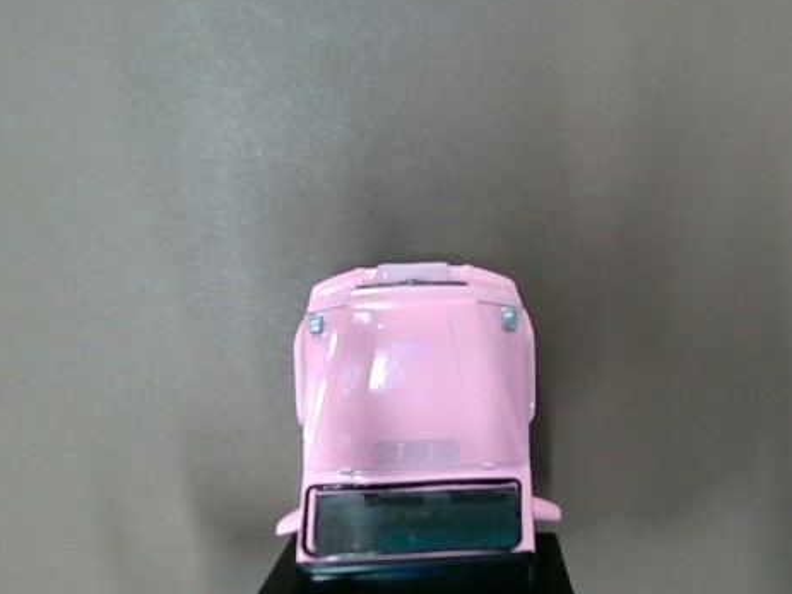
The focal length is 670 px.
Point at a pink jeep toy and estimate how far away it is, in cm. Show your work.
Position in the image: (416, 353)
Endpoints: (406, 263), (420, 554)
Apparent span = √((420 - 406)² + (554 - 263)²) = 291 px
Actual span ≈ 5.4 cm
Depth = focal length · actual span / apparent span = 670 · 5.4 / 291 = 12.4 cm
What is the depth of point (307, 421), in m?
0.123
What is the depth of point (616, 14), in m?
0.159
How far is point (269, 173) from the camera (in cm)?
15.8
